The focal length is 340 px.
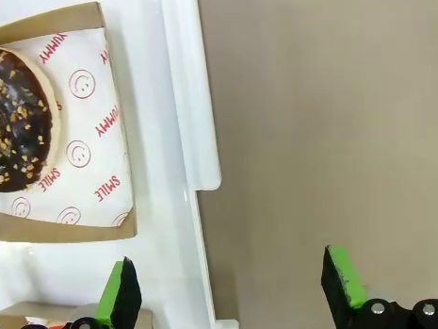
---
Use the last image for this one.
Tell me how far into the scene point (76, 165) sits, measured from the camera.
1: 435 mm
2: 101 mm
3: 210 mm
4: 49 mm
3

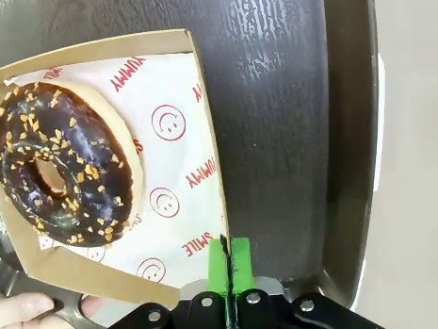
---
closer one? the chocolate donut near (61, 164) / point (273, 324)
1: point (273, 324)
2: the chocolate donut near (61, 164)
1

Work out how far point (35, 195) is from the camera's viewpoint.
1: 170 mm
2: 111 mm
1

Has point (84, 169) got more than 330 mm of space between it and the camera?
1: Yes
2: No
2

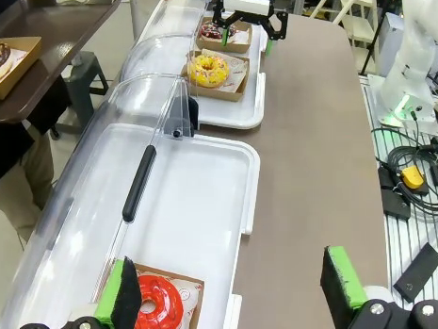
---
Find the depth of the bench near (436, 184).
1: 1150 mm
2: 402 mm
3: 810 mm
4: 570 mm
3

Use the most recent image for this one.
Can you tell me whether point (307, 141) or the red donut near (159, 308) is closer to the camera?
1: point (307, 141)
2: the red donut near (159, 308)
2

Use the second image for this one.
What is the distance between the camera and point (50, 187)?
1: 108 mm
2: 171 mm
2

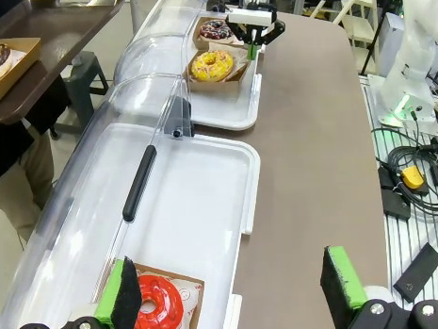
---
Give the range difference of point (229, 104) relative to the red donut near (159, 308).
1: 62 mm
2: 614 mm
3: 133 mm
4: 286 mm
4

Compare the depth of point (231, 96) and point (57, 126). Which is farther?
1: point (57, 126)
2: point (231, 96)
1

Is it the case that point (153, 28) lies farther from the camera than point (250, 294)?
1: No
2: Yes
2

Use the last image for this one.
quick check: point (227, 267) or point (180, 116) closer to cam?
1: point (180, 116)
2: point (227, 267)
2

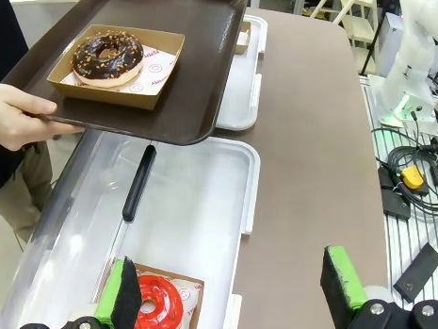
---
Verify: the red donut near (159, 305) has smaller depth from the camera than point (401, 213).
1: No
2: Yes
2

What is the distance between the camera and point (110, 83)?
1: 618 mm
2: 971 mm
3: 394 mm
3

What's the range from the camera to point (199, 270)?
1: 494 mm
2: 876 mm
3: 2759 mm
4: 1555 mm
1

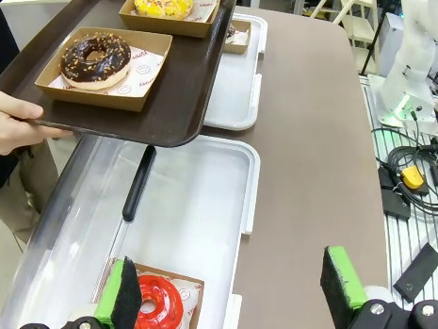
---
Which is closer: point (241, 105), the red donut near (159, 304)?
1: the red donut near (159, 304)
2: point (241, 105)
1

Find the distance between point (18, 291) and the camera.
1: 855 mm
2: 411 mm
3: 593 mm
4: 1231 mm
2

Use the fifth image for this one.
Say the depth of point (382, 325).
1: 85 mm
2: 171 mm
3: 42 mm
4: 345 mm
1

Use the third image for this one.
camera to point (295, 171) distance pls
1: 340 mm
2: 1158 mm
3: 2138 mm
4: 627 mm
4

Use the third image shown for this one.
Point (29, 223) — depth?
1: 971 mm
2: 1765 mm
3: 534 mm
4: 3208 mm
1

